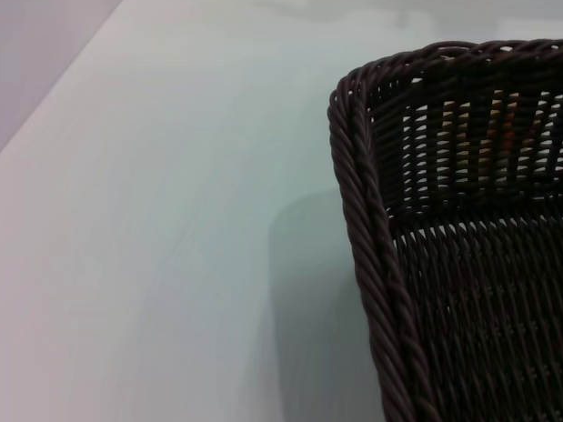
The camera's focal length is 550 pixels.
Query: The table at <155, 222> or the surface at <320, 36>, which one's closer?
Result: The nearer one is the table at <155, 222>.
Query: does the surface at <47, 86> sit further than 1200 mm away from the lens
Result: No.
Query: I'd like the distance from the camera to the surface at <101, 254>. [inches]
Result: Close to 14.1 in.
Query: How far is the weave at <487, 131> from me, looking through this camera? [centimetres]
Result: About 30.9 cm.
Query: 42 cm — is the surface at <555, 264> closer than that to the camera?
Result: Yes.
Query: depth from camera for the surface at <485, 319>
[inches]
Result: Approximately 11.5 in.
